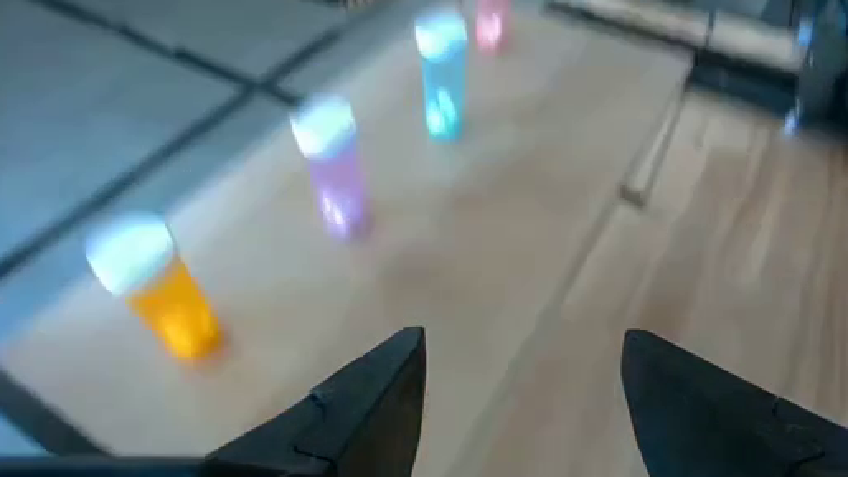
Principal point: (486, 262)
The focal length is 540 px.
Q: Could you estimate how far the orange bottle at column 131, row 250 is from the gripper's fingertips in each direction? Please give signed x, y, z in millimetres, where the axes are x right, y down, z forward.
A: -133, -23, 74
